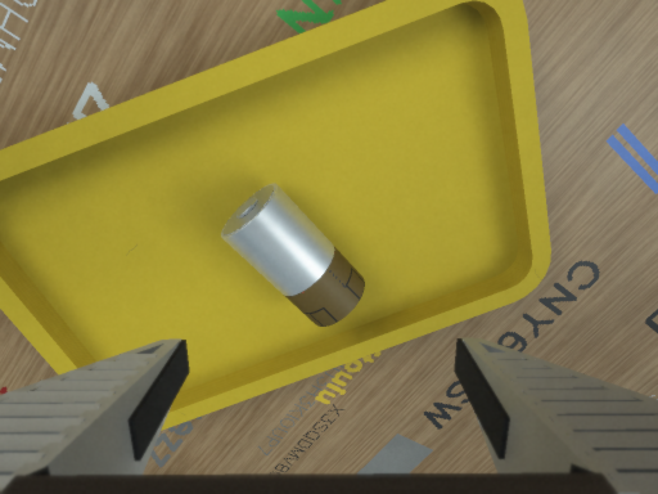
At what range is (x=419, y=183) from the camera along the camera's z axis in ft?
0.53

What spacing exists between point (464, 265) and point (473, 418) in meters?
0.10

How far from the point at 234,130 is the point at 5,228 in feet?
0.29

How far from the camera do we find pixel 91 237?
15.4cm

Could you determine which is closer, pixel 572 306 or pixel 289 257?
pixel 289 257

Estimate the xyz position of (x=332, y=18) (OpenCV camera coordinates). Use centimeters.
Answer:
(0.1, -7.4, 13.7)

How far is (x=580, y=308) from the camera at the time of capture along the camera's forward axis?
0.672 ft

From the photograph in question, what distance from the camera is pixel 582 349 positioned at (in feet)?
0.71

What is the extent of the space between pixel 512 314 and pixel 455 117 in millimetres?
101

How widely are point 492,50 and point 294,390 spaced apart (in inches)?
6.46

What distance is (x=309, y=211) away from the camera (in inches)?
6.34

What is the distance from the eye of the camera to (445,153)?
0.520 feet

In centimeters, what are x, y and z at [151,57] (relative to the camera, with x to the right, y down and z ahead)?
(-5.7, -6.0, 13.4)

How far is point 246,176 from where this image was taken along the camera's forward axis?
0.499ft

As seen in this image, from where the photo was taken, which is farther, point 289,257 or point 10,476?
point 289,257

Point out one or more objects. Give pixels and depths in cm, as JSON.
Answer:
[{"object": "tray", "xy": [342, 143], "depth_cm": 15.2}, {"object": "battery", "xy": [294, 256], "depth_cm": 14.0}]

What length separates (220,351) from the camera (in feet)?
0.60
